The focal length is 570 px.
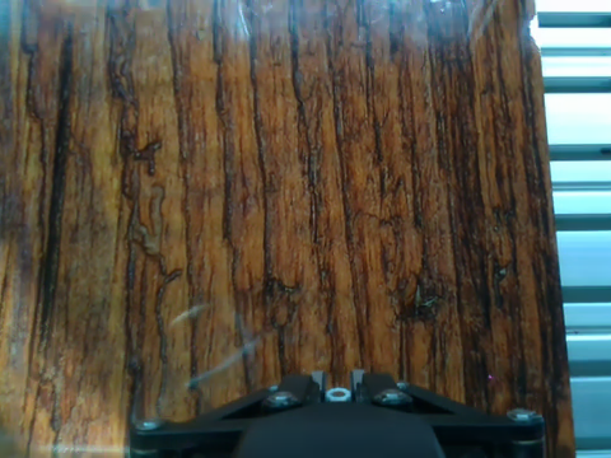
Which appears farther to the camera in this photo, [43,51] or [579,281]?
[43,51]

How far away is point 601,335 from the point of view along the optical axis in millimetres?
302

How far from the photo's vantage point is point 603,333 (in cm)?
30.2

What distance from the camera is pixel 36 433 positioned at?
307mm

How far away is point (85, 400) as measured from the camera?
12.11 inches

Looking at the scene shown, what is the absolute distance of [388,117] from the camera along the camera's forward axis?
319 mm

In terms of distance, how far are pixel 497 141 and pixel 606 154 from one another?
0.062 meters

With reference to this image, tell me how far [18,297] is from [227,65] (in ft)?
0.546

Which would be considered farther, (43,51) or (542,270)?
(43,51)

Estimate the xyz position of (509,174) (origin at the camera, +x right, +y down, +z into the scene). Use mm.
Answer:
(113, -30, 312)

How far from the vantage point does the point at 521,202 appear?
1.016 feet

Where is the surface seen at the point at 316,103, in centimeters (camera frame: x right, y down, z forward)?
(0.6, -7.0, 32.1)

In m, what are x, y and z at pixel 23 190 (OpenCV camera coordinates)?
(-0.151, -0.021, 0.323)

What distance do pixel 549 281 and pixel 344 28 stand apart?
0.595 feet

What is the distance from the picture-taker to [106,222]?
0.318 m

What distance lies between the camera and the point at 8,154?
12.81 inches

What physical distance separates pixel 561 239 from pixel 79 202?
26.3cm

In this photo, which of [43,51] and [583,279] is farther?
[43,51]

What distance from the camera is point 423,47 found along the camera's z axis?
0.323m

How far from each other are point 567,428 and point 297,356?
0.147m

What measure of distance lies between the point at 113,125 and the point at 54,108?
0.034m
